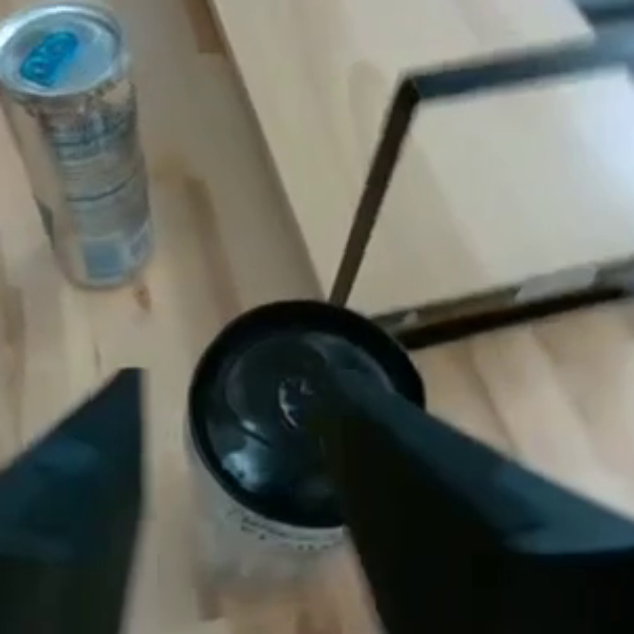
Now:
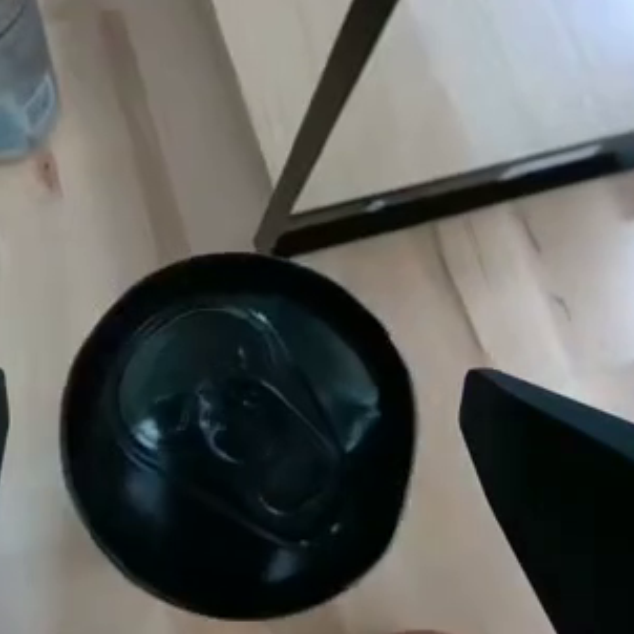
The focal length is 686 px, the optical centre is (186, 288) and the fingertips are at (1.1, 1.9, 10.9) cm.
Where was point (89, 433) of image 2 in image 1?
[208, 411]
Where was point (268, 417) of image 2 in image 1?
[322, 404]
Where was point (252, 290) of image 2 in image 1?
[316, 329]
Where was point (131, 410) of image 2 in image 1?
[234, 398]
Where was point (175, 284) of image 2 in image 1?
[260, 324]
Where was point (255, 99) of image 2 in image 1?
[309, 232]
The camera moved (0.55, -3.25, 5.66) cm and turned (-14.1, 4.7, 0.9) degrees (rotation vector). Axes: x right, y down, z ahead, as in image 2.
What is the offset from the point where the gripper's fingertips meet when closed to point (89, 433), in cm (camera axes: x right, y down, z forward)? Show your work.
Same point in image 1: (208, 411)
Lens distortion: small
Corrected for the turn = (208, 411) rotated by (14.1, -4.7, -0.9) degrees = (152, 241)
Disparity in y = 241 − 433 = -192 px
Pixels from centre = 241 − 288 = -47 px
Depth = (focal length × move down − pixels from centre × move ahead) / disparity = (686 × (-3.25) − (-47) × 5.66) / (-192) = (-2229.5 − (-266.02)) / (-192) = -1963.48 / (-192) = 10.2 cm
Right of the camera = (x − centre x) × depth / focal length = (89 − 186) × 10.2 / 686 = -1.4 cm
Down from the camera = (y − centre y) × depth / focal length = (433 − 288) × 10.2 / 686 = 2.2 cm
From the fingertips = (right, down, depth) − fingertips = (-1.4, 2.2, 10.2) − (1.1, 1.9, 10.9) = (-2.5, 0.3, -0.7) cm
Between the fingers? maybe
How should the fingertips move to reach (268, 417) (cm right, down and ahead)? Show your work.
Same point in image 1: (322, 404)
Lens distortion: small
Corrected for the turn = (322, 404) rotated by (14.1, -4.7, -0.9) degrees = (263, 232)
Disparity in y = 232 − 417 = -185 px
Pixels from centre = 232 − 288 = -56 px
Depth = (focal length × move down − pixels from centre × move ahead) / disparity = (686 × (-3.25) − (-56) × 5.66) / (-185) = (-2229.5 − (-316.96)) / (-185) = -1912.54 / (-185) = 10.3 cm
Right of the camera = (x − centre x) × depth / focal length = (268 − 186) × 10.3 / 686 = 1.2 cm
Down from the camera = (y − centre y) × depth / focal length = (417 − 288) × 10.3 / 686 = 1.9 cm
From the fingertips = (right, down, depth) − fingertips = (1.2, 1.9, 10.3) − (1.1, 1.9, 10.9) = (0.1, 0.0, -0.6) cm
Between the fingers? yes
